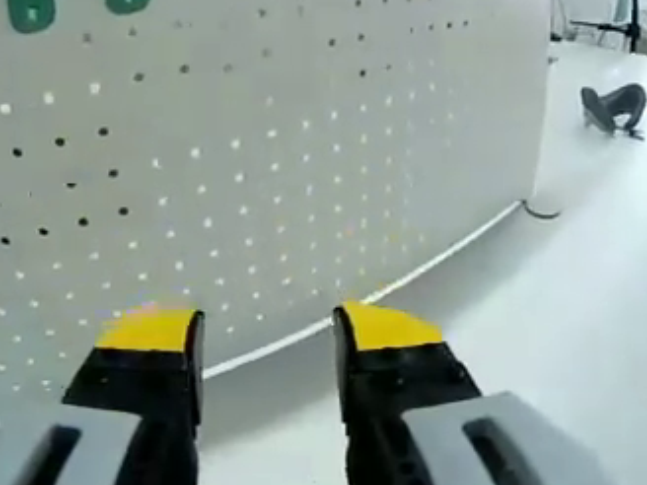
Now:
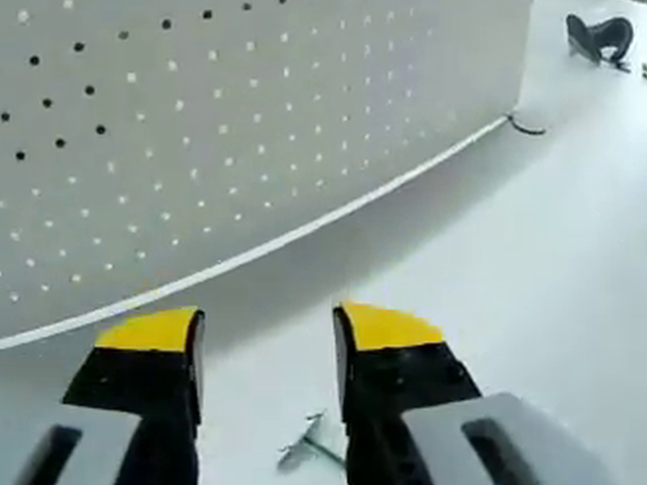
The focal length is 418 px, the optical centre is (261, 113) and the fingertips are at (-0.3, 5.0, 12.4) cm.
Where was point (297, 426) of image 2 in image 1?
out of view
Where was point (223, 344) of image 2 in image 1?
[233, 431]
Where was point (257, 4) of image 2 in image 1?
[277, 108]
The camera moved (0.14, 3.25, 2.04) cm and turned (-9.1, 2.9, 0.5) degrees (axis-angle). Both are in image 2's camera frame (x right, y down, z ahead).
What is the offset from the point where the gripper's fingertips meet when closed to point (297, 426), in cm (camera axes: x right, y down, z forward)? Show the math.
Match in image 1: out of view, so can't triangulate
Estimated depth ~ 19.7 cm
Right of the camera ~ 2.2 cm
Down from the camera ~ 18.7 cm
Offset = (right, down, depth) - fingertips = (2.2, 18.7, 19.7) - (-0.3, 5.0, 12.4) = (2.5, 13.7, 7.3) cm
Between the fingers? no
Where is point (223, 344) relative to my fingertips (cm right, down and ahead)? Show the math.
Match in image 1: (233, 431)
Lens distortion: too large to triangulate
Estimated depth ~ 25.9 cm
Right of the camera ~ -2.6 cm
Down from the camera ~ 16.1 cm
Offset = (right, down, depth) - fingertips = (-2.6, 16.1, 25.9) - (-0.3, 5.0, 12.4) = (-2.3, 11.1, 13.5) cm
Between the fingers? no
